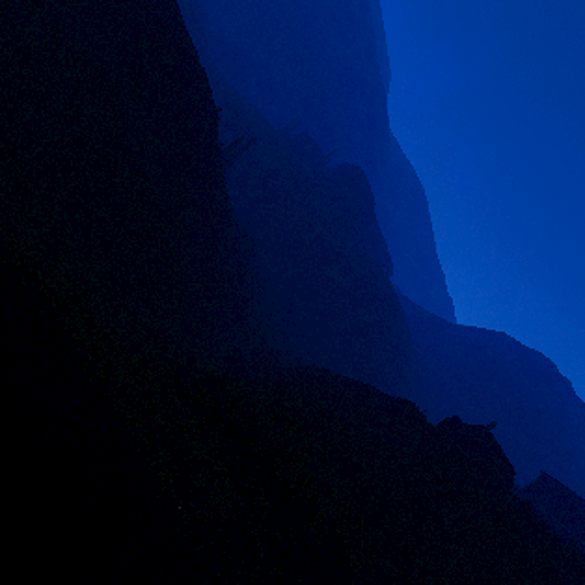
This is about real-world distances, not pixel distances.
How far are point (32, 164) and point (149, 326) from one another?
23.8ft

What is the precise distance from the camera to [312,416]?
23.9 meters

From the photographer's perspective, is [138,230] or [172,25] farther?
[172,25]

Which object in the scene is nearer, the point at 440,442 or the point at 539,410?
the point at 440,442

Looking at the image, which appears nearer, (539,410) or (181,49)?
(181,49)

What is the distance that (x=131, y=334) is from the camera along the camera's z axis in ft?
64.4

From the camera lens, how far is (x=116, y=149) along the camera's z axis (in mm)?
25031

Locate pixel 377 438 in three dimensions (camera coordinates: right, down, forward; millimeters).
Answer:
(3552, 6264, 25013)

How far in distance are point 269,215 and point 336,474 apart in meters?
41.1

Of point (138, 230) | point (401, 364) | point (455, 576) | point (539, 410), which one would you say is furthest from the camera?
point (539, 410)

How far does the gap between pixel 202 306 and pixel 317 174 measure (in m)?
43.3

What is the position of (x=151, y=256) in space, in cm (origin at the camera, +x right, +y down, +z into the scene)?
(-627, -152, 2635)

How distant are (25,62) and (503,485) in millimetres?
27842

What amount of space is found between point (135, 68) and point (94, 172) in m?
5.53

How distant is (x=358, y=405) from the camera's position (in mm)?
27501

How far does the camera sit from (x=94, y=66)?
82.2 ft

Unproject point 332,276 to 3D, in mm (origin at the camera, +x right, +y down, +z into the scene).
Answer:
(3809, -1299, 59887)

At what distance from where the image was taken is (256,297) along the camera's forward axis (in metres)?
44.5

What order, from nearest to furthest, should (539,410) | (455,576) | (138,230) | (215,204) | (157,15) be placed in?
(455,576) < (138,230) < (157,15) < (215,204) < (539,410)

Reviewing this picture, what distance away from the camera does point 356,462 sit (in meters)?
22.3

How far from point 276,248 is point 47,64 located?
114ft

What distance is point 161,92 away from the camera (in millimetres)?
27262

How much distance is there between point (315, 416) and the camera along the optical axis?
2406cm
